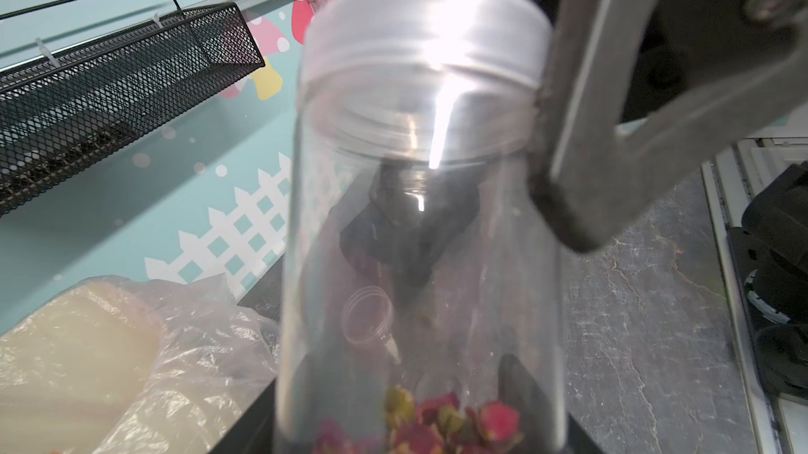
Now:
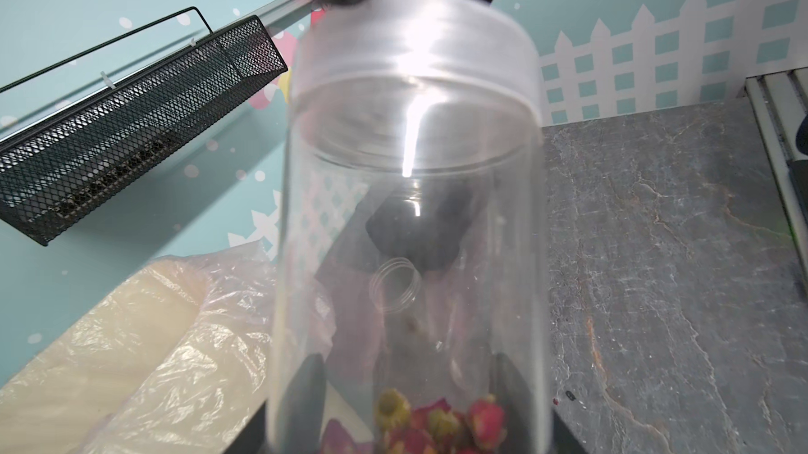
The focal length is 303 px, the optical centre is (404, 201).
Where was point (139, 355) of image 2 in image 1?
[63, 388]
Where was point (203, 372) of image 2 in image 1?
[150, 453]
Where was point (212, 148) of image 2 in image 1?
[169, 137]
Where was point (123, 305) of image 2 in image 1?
[46, 330]
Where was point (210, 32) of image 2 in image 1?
[177, 9]
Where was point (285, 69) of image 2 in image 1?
[262, 62]
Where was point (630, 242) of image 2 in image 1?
[590, 285]
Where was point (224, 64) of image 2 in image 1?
[190, 46]
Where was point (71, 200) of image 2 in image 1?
out of view
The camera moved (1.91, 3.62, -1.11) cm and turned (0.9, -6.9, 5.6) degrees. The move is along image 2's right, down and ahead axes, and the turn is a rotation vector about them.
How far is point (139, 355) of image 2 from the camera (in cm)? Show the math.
In image 1: (63, 388)
Lens distortion: small, but non-square pixels can throw off triangulation
Estimated depth: about 29.3 cm
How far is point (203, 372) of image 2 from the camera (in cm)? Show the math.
In image 1: (150, 453)
Lens distortion: small, but non-square pixels can throw off triangulation
Estimated depth: about 16.3 cm
